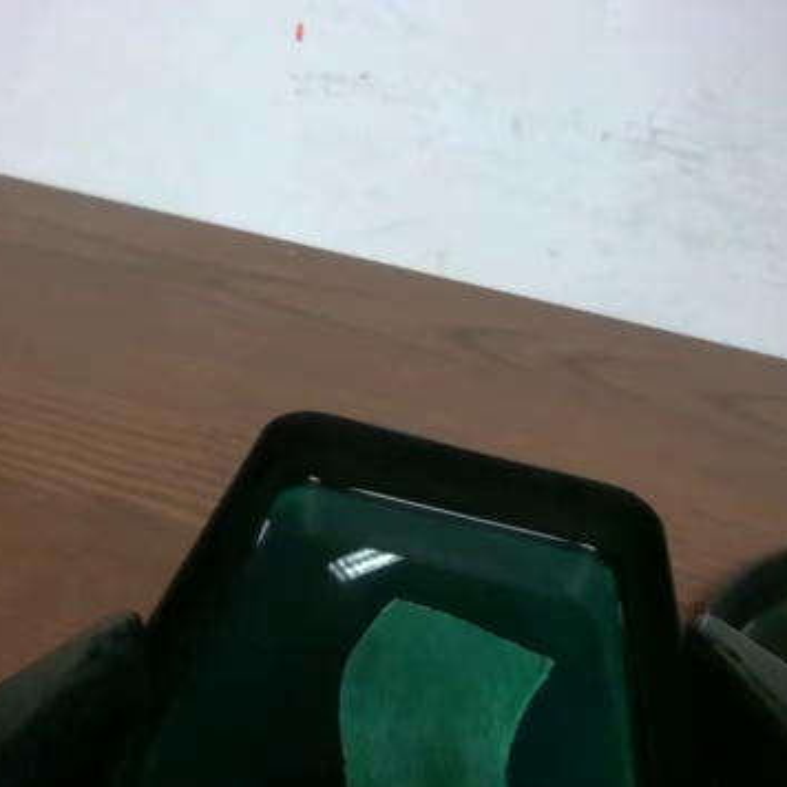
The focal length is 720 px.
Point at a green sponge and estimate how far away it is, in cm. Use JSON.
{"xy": [441, 684], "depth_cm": 24.8}
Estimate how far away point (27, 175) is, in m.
0.622
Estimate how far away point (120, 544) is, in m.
0.313
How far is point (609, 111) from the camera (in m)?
0.521
